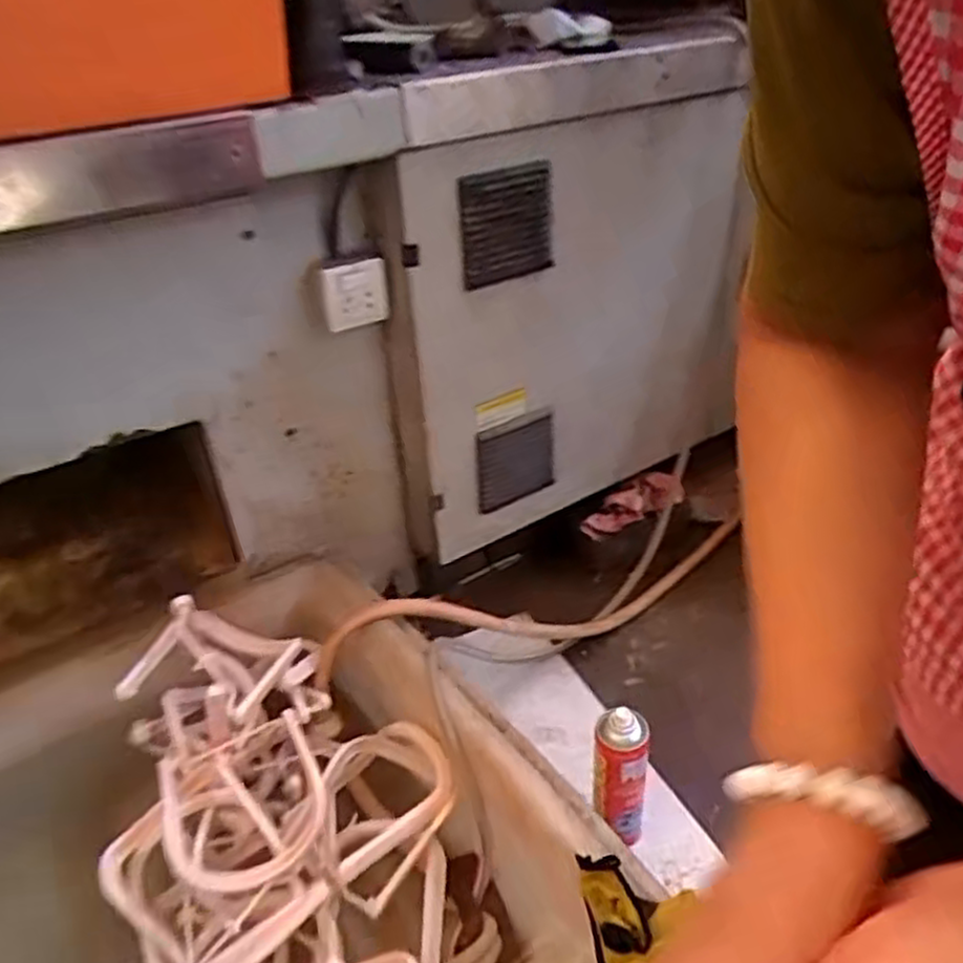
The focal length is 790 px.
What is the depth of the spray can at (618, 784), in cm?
96.8
